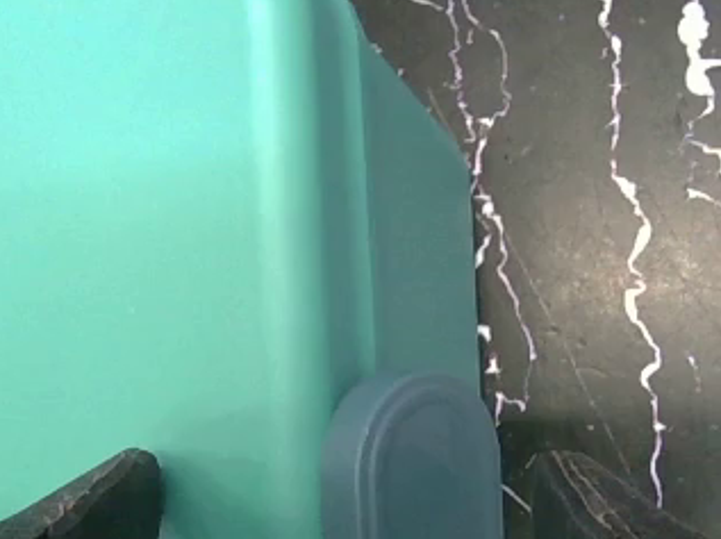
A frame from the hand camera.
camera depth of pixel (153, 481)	14cm
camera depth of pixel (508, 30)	30cm
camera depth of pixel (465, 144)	30cm
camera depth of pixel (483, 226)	29cm
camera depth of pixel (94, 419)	16cm
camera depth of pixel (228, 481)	15cm
